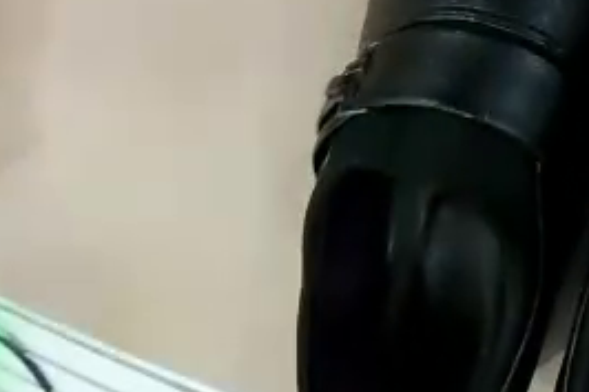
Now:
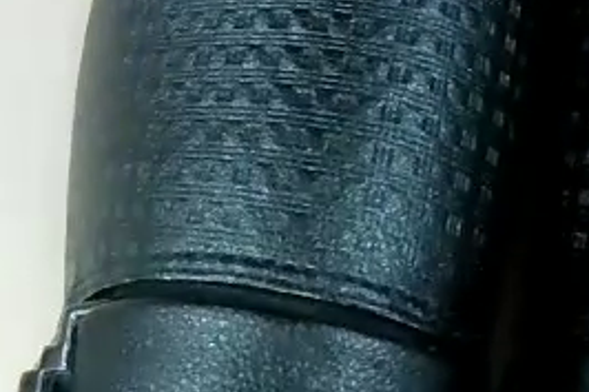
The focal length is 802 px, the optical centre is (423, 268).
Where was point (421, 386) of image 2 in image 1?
[553, 82]
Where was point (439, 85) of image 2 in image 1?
out of view
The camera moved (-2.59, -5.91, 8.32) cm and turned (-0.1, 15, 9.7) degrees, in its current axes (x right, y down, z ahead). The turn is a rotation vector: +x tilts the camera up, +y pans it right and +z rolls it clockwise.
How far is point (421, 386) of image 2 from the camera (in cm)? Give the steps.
In image 1: (553, 82)
Lens distortion: small
Corrected for the turn = (553, 82) rotated by (0.1, -15, -9.7) degrees = (309, 80)
Shift in y = 80 - 386 = -306 px
Pixels from centre = 80 - 268 = -188 px
Depth = (focal length × move down - pixels from centre × move ahead) / shift = (802 × (-5.91) - (-188) × 8.32) / (-306) = (-4739.82 - (-1564.16)) / (-306) = -3175.66 / (-306) = 10.4 cm
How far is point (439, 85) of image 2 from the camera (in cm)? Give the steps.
In image 1: out of view, so can't triangulate
Depth by eye ≈ 10.7 cm
